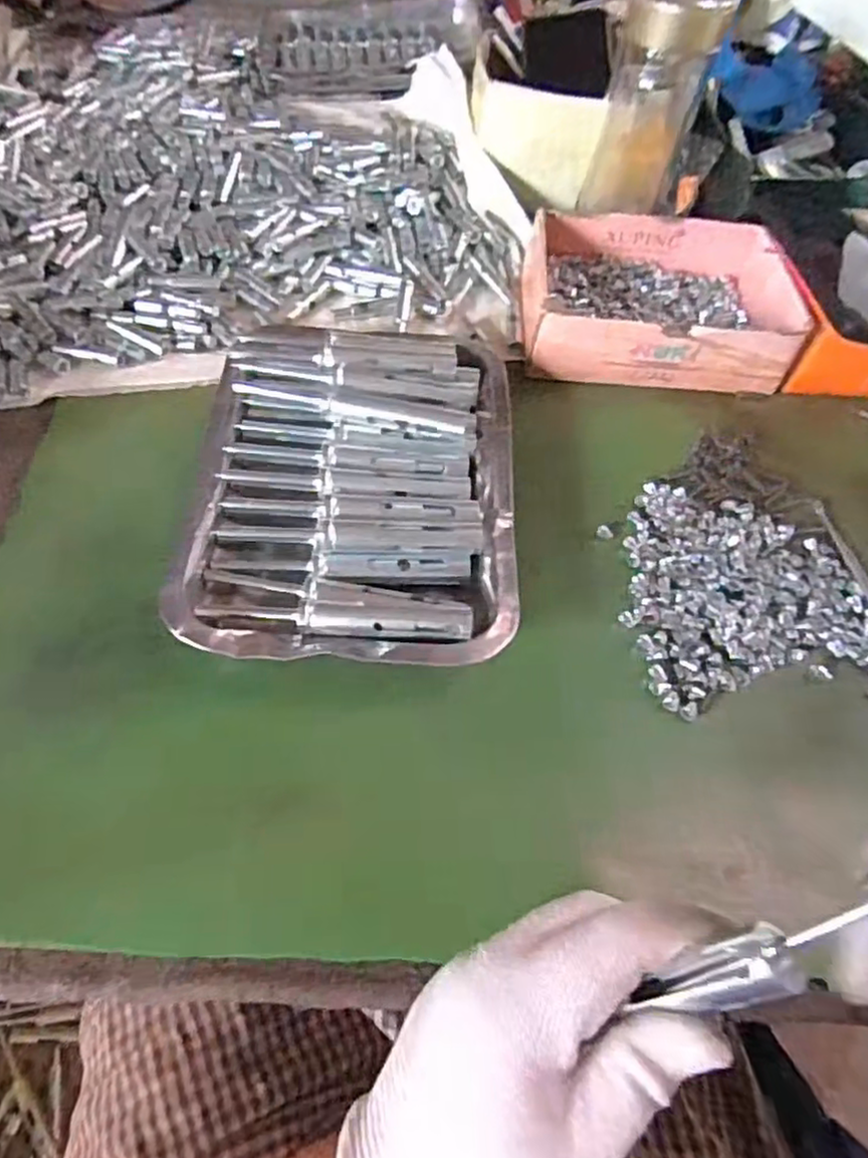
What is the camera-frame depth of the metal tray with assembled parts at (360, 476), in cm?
40.6
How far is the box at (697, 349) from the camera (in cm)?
49.3
